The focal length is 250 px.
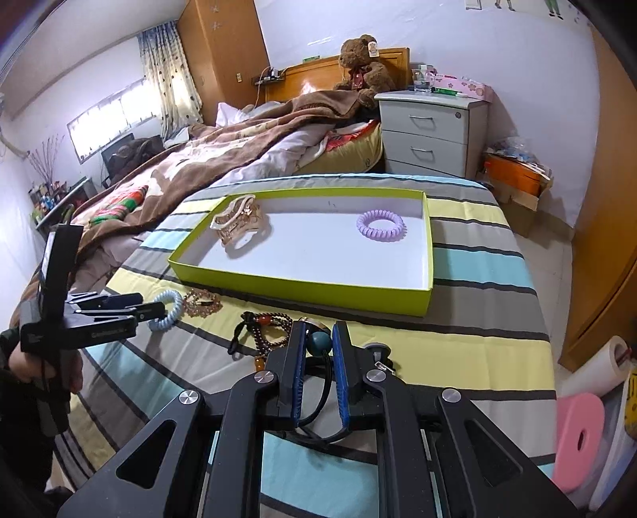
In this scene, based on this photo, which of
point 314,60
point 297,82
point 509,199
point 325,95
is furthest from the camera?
point 297,82

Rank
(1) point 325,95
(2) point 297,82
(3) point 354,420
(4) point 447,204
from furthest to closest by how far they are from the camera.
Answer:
(2) point 297,82 > (1) point 325,95 > (4) point 447,204 > (3) point 354,420

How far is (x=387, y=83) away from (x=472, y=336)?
1.235 meters

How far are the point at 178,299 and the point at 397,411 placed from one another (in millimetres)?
252

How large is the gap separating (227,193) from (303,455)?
44.0 centimetres

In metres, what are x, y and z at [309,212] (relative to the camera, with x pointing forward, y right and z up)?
(0.319, -0.010, 0.072)

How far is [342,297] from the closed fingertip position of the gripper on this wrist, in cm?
6.5

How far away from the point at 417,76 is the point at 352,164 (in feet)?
2.096

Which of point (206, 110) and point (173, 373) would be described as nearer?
point (173, 373)

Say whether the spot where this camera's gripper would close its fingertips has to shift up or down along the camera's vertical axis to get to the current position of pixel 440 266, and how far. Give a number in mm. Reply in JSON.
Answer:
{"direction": "up", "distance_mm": 38}

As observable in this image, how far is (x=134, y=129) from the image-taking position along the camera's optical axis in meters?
1.771

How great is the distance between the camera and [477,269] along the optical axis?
20.2 centimetres

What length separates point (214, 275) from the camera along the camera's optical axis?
22.7cm

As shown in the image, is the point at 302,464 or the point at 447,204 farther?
the point at 447,204

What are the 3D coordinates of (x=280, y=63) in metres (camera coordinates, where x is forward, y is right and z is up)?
(1.603, -0.321, 1.823)

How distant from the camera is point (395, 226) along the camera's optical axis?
25.6 cm

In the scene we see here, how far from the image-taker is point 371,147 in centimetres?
95.4

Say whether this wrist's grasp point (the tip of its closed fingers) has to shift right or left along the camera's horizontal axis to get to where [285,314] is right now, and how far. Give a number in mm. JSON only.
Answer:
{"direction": "left", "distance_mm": 27}

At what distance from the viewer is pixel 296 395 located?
0.069 metres

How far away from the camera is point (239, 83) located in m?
1.665

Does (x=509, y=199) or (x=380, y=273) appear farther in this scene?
(x=509, y=199)

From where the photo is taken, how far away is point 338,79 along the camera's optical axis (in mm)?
1293

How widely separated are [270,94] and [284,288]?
2.304 metres

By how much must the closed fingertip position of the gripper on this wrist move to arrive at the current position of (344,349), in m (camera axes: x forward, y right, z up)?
(-0.038, 0.010, 0.005)

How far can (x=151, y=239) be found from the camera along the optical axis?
378mm

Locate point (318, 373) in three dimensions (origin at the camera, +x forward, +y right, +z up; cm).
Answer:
(16.6, 0.1, -7.7)
